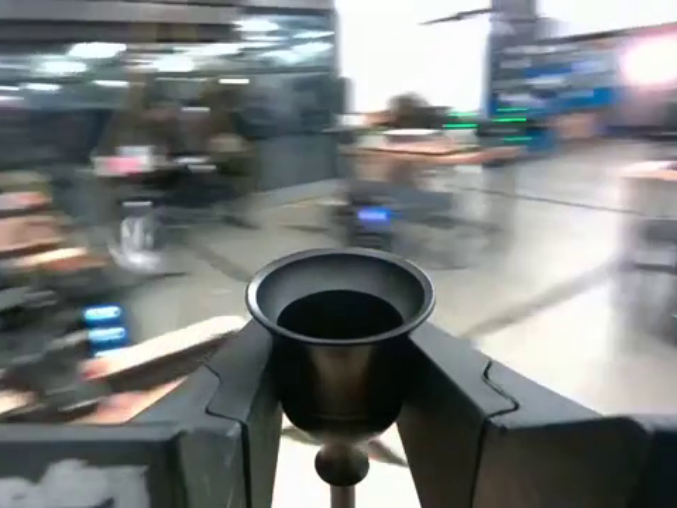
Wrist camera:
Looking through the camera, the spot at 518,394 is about 2.7 inches away.
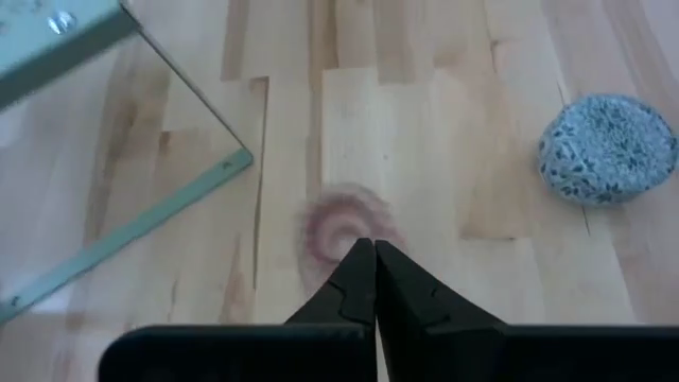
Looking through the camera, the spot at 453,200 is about 9.0 inches away.
